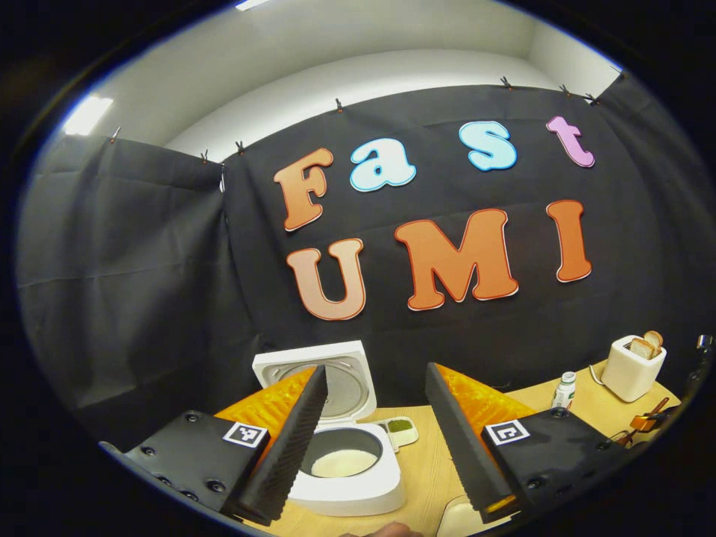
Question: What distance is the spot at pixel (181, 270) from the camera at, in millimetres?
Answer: Close to 714 millimetres.

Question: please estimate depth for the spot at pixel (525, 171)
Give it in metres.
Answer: 0.573 metres from the camera.

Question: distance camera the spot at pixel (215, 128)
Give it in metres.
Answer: Close to 1.098 metres.

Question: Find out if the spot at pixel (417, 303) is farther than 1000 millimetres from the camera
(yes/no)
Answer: no

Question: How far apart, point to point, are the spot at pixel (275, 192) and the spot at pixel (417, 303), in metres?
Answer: Close to 0.735 metres.

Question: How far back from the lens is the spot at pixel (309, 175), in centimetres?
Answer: It's about 84.3 centimetres away.

